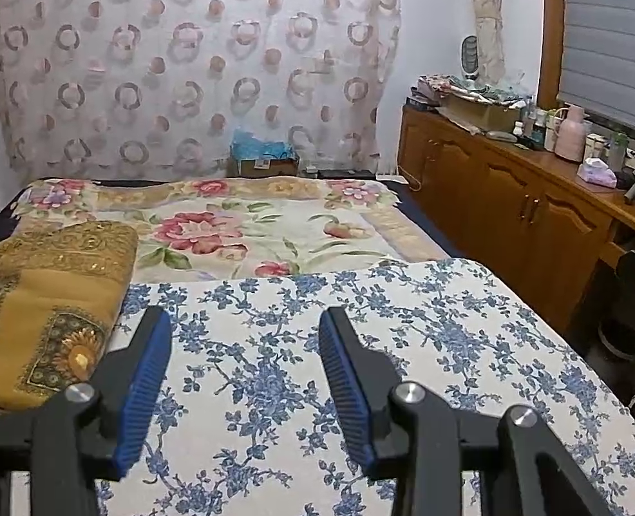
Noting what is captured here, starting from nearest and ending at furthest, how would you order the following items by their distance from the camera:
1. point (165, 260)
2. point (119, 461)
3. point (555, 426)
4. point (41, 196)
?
1. point (119, 461)
2. point (555, 426)
3. point (165, 260)
4. point (41, 196)

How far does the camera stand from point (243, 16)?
5.717 feet

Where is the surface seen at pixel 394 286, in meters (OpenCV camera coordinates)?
(0.105, 0.039, 0.533)

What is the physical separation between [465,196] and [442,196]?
199mm

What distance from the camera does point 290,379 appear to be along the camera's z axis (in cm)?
37.1

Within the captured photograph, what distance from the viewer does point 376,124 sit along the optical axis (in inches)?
89.22

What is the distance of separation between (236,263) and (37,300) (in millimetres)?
726

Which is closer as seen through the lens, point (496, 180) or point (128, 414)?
point (128, 414)

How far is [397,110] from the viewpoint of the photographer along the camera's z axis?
2268mm

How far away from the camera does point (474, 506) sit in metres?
0.257

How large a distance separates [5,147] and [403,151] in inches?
93.35

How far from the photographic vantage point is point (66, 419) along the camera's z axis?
0.062 meters

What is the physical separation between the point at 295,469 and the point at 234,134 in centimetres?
199.2

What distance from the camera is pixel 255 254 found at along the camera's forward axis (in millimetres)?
1084

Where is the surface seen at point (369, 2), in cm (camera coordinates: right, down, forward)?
(34.5, -138.0, 185.6)

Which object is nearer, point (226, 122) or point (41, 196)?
point (41, 196)

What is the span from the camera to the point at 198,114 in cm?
193.1

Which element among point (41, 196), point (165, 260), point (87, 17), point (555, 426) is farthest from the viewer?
point (87, 17)

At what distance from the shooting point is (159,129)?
1.897 metres

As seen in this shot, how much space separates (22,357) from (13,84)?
2.065 metres

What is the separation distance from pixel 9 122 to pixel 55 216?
1.122m

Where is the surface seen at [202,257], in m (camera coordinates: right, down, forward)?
(-0.309, 0.000, 1.041)
